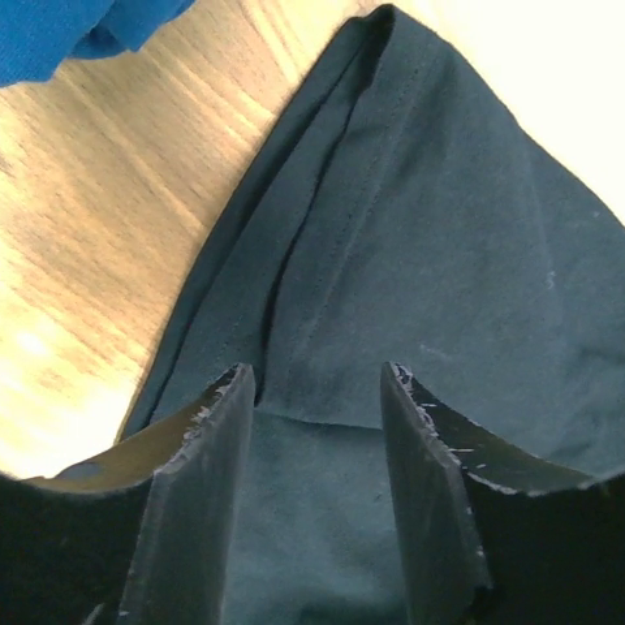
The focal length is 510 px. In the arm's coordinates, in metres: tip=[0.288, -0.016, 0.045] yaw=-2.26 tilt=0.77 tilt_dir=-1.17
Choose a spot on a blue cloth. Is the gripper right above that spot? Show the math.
Blue cloth: at (20, 39)
Going straight down, the gripper lands at: (275, 341)
Error right in the picture ≈ -0.066 m
Error up in the picture ≈ 0.082 m
Picture right, in the arm's axes = (cos(yaw), sin(yaw)) = (cos(-2.26), sin(-2.26)) = (-0.636, -0.772)
Picture up, in the arm's axes = (-sin(yaw), cos(yaw)) = (0.772, -0.636)
Move = error right × picture right + error up × picture up = -0.066 × (-0.636, -0.772) + 0.082 × (0.772, -0.636) = (0.105, -0.001) m
Target = tip + move = (0.288, -0.016) + (0.105, -0.001) = (0.393, -0.017) m
Length of the move = √(0.105² + (-0.001)²) = 0.105 m
Lined up (within 0.02 m)? 0.105 ≥ 0.02, so no
